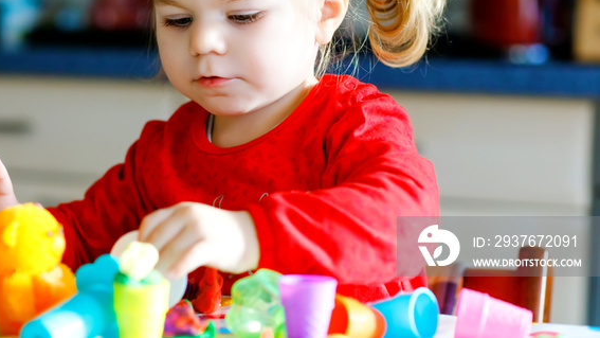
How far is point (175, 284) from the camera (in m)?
0.783
